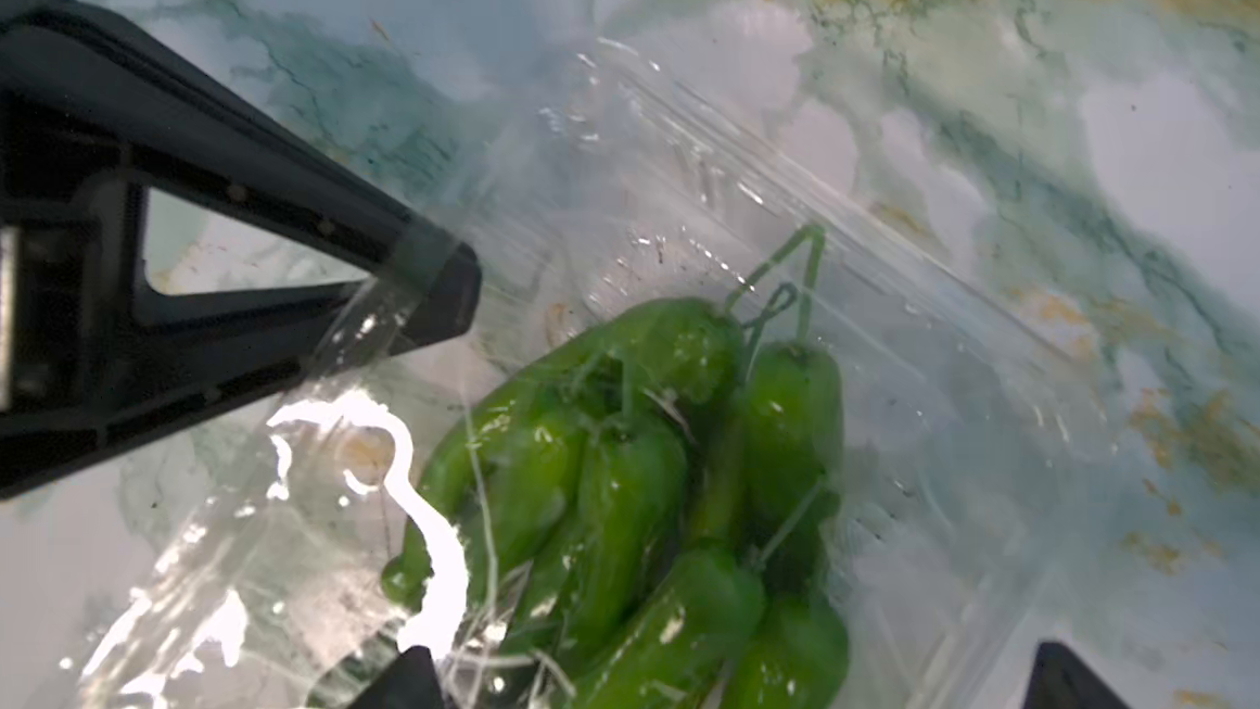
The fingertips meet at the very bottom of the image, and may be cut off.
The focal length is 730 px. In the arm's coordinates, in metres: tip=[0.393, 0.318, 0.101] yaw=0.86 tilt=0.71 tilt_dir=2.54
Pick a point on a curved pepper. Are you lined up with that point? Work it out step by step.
Curved pepper: pixel (792, 668)
Where the gripper would land if lowered vertically: (739, 610)
Gap right in the image ≈ 0.010 m
Gap up in the image ≈ -0.011 m
Image right, in the arm's axes = (cos(yaw), sin(yaw)) = (cos(0.86), sin(0.86)) = (0.652, 0.758)
Image up, in the arm's axes = (-sin(yaw), cos(yaw)) = (-0.758, 0.652)
Move = gap right · image right + gap up · image up = 0.010 · (0.652, 0.758) + (-0.011) · (-0.758, 0.652) = (0.015, 0.000) m
Goal = tip + move = (0.393, 0.318) + (0.015, 0.000) = (0.408, 0.318) m
Length of the move = √(0.015² + 0.000²) = 0.015 m
Lined up (within 0.02 m)? 0.015 < 0.02, so yes
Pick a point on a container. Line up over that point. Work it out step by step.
Container: pixel (619, 201)
Where the gripper would land if lowered vertically: (739, 610)
Gap right in the image ≈ -0.036 m
Gap up in the image ≈ 0.093 m
Image right, in the arm's axes = (cos(yaw), sin(yaw)) = (cos(0.86), sin(0.86)) = (0.652, 0.758)
Image up, in the arm's axes = (-sin(yaw), cos(yaw)) = (-0.758, 0.652)
Move = gap right · image right + gap up · image up = -0.036 · (0.652, 0.758) + 0.093 · (-0.758, 0.652) = (-0.094, 0.033) m
Goal = tip + move = (0.393, 0.318) + (-0.094, 0.033) = (0.299, 0.351) m
Length of the move = √((-0.094)² + 0.033²) = 0.100 m
Lined up to begin with (within 0.02 m)? 0.100 ≥ 0.02, so no
